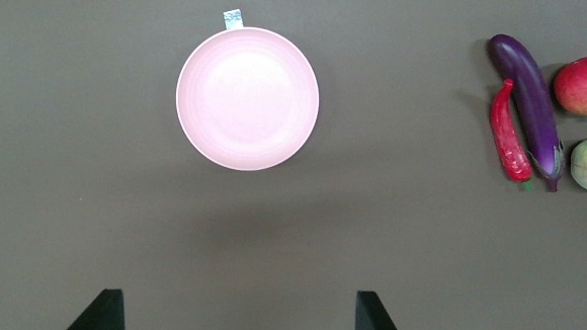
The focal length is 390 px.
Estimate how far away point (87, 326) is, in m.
0.12
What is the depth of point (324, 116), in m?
0.58
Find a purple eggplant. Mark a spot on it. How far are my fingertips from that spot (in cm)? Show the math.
Where the fingertips would meet: pixel (241, 299), depth ≈ 16.4 cm
Purple eggplant: pixel (518, 66), depth ≈ 53.4 cm
Ahead = object depth - fingertip depth = 53.4 - 16.4 = 37.0 cm
Right of the fingertips ≈ 35.7 cm
Down from the fingertips ≈ -17.9 cm
Straight-line distance = √(ahead² + right² + down²) = √(37.0² + 35.7² + (-17.9)²) = 54.4 cm
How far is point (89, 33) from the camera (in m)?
0.55
